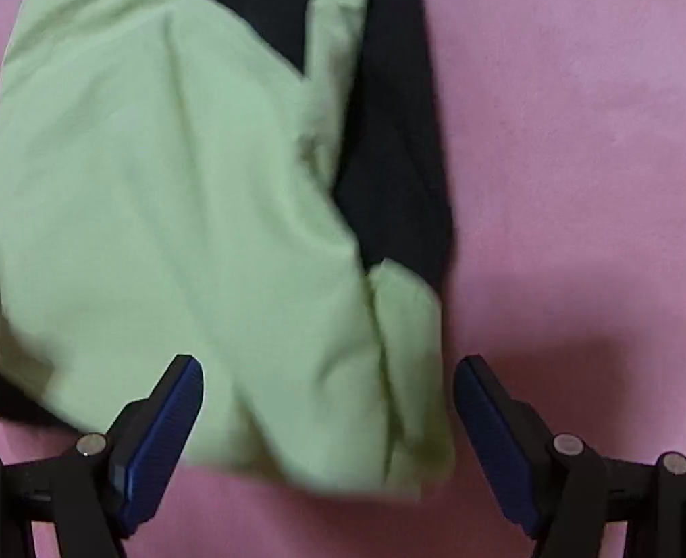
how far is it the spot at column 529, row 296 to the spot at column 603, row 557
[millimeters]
127 mm or so.
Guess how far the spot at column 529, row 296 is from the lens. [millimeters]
Roughly 142 mm.
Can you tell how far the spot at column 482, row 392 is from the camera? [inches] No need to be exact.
It's about 4 in away.
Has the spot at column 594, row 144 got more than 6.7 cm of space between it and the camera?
yes
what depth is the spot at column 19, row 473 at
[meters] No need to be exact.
The camera is 0.06 m from the spot at column 19, row 473.
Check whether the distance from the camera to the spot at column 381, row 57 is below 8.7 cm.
no
